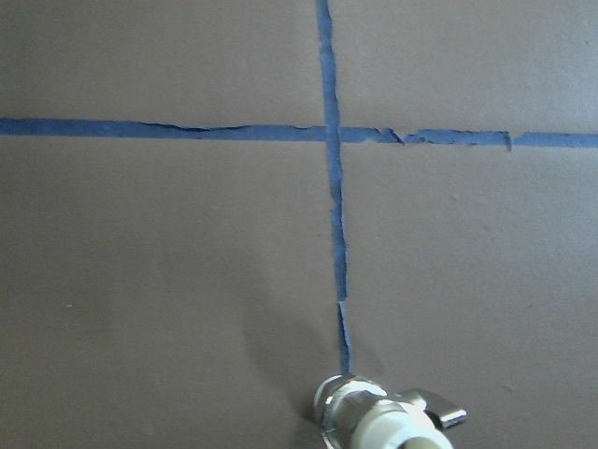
Distance of point x=89, y=50 from the lens, in mm?
Roughly 257 millimetres
Give the depth of point x=490, y=359 relative to the camera. In mm, please.
Roughly 281 millimetres
the depth at point x=395, y=348, in mm?
Roughly 271 millimetres
Give the depth of point x=348, y=152 relative to the camera. In mm, please.
Roughly 280 millimetres
Point x=490, y=127 closer than 100 millimetres to the lens? Return a boolean.
False
distance from point x=66, y=263 to point x=490, y=127, in mm?
Roughly 282 millimetres
Check whether the distance from the camera to point x=175, y=429 exceeds 400 millimetres. Return a boolean.
False
Is point x=66, y=263 less than 100 millimetres away from where the picture was taken? Return a boolean.
False
